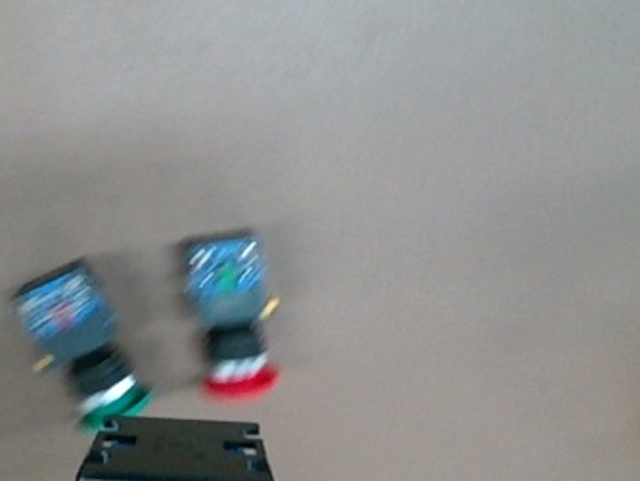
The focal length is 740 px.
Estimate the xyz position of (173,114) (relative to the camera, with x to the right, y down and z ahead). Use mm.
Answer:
(-70, -60, 349)

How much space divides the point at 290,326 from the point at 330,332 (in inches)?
0.84

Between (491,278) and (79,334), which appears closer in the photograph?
(79,334)

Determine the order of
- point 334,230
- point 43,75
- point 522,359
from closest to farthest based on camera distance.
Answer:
point 43,75, point 334,230, point 522,359

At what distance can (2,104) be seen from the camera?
1.092 ft

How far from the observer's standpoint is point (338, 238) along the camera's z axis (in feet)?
1.24

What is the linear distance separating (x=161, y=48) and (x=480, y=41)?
0.496 ft

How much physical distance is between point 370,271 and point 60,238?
0.514 feet

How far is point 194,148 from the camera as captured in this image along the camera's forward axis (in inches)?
13.97

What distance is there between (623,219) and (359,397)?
164mm

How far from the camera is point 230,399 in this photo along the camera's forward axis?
1.269ft

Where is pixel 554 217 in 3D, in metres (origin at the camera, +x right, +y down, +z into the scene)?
(0.118, -0.011, 0.398)

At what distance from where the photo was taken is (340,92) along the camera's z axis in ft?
1.19

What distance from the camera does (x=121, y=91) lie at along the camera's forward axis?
0.34 meters

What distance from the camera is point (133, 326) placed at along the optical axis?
36.8 centimetres

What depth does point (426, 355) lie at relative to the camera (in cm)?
40.1

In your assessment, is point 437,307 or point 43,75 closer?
point 43,75
